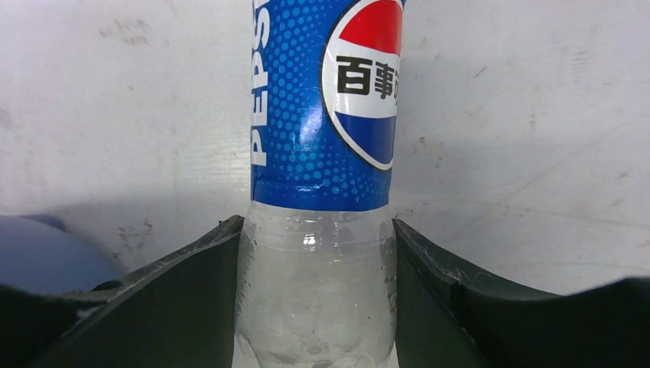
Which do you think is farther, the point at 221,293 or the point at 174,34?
the point at 174,34

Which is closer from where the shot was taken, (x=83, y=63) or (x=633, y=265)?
(x=633, y=265)

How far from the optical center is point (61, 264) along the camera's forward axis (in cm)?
18.1

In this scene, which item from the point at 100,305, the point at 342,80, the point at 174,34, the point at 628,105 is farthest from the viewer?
the point at 174,34

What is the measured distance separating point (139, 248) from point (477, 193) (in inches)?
8.76

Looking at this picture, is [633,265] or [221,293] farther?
[633,265]

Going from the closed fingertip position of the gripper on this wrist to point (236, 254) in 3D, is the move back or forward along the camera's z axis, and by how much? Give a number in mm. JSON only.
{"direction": "back", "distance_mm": 27}

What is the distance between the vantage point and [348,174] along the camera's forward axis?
93 millimetres

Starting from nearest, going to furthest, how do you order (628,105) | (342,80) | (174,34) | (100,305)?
(100,305) → (342,80) → (628,105) → (174,34)

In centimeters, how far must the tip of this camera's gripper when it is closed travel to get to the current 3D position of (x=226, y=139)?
9.9

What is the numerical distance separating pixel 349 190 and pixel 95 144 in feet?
0.71

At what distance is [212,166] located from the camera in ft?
0.71

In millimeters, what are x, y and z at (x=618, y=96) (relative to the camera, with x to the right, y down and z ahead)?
(160, -47, 177)

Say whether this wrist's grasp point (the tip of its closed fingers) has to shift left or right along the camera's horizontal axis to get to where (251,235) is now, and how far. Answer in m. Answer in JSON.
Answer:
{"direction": "left", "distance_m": 0.019}

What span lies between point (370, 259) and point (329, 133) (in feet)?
0.13

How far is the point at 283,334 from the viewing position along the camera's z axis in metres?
0.09

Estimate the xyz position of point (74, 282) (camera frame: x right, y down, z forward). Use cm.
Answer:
(-13.4, 5.3, 17.7)

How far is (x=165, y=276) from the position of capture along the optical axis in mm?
78

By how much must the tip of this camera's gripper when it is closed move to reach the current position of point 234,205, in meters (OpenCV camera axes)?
(-0.054, -0.004, 0.066)

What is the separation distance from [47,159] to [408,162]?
0.25m

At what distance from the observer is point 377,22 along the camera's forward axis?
0.296ft

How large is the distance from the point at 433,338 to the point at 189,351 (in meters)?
0.06

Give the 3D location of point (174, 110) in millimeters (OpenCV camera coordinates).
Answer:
(-98, -49, 220)

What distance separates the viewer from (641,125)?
0.18 meters

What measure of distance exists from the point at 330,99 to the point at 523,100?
0.488 ft

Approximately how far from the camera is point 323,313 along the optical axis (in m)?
0.09

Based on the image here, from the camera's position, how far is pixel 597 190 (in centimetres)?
18.1
